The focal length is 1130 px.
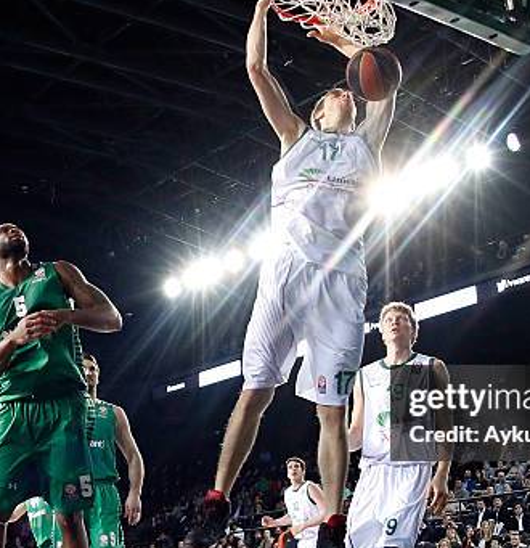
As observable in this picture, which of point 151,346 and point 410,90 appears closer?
point 410,90

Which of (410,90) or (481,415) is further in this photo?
(481,415)

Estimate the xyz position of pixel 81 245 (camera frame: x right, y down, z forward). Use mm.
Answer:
(-3566, -565, 22064)

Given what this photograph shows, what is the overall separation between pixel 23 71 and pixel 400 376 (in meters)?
12.1

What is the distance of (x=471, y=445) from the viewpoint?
61.6ft

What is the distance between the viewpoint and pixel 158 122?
1788 cm

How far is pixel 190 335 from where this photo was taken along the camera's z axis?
22802mm

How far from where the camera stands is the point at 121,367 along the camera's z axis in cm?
2424

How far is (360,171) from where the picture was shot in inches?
206

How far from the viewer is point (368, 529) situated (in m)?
6.29

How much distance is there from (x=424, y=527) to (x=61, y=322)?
439 inches

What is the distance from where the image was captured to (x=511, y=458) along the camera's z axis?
59.4ft

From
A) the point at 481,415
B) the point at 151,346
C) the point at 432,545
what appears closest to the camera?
the point at 432,545

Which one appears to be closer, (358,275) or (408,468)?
(358,275)

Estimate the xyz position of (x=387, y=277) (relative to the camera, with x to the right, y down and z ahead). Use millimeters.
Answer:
(2008, 52, 18337)

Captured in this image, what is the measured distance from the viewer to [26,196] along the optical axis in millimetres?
20784

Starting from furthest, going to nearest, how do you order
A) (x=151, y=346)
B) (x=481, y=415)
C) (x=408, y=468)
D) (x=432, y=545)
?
(x=151, y=346)
(x=481, y=415)
(x=432, y=545)
(x=408, y=468)

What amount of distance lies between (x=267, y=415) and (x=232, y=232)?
619cm

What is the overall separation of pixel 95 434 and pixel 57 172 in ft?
39.7

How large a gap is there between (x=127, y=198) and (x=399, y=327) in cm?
1410

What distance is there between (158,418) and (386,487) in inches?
783

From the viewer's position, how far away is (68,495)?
18.9ft

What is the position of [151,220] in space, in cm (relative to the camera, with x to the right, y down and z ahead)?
(-203, -95, 2029)
